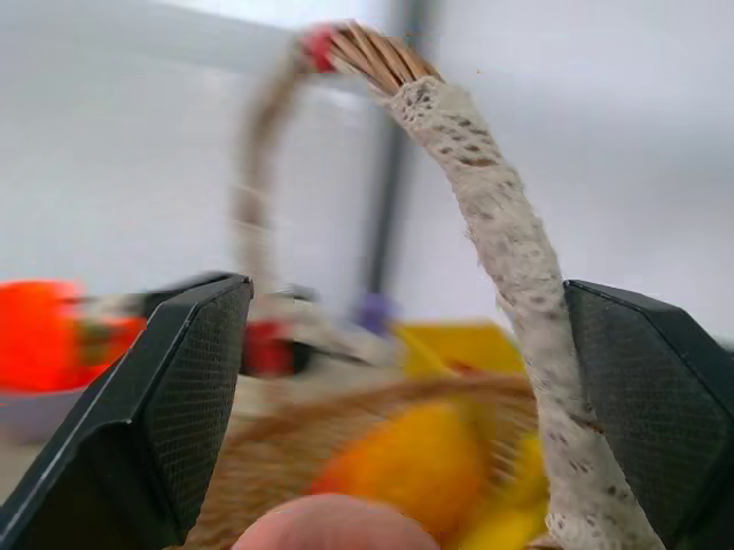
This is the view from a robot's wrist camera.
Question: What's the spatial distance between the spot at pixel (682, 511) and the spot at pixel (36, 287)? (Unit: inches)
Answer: About 14.7 in

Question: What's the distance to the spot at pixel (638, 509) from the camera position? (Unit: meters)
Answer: About 0.089 m

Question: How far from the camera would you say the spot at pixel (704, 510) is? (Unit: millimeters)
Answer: About 61 mm

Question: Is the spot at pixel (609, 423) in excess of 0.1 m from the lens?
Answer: No

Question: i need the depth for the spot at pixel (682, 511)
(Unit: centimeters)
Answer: About 6.4 cm

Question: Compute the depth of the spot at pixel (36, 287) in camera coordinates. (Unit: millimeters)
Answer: About 316 mm

